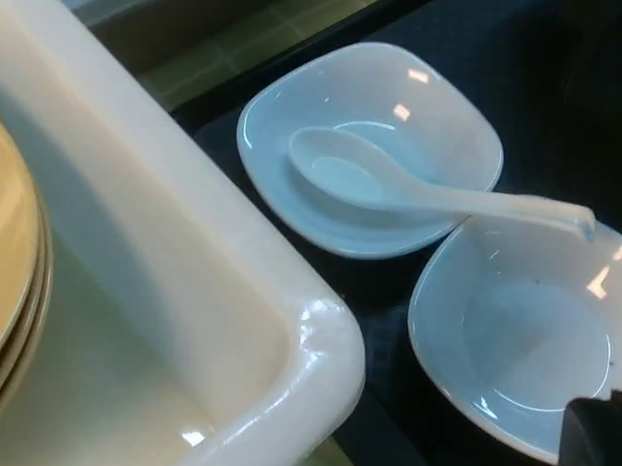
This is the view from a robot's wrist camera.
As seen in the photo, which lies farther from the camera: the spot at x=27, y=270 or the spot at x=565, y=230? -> the spot at x=565, y=230
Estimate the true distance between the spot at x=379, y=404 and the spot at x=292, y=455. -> about 0.152 m
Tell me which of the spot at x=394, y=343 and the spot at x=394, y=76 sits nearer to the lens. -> the spot at x=394, y=343
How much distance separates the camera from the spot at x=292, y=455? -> about 0.242 m
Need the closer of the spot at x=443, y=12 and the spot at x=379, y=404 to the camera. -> the spot at x=379, y=404
